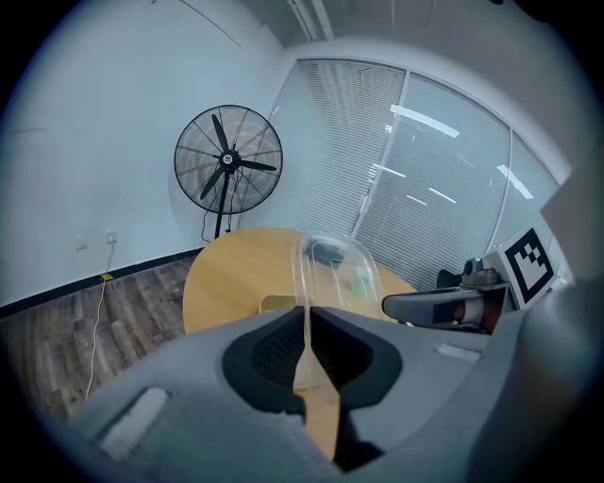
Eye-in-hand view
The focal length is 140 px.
pixel (261, 240) to pixel (377, 173) dist (cm)	91
estimated depth of pixel (261, 240) (cm)	58
pixel (246, 299) z-depth (cm)	27
dist pixel (311, 158) to pixel (267, 169) (cm)	36
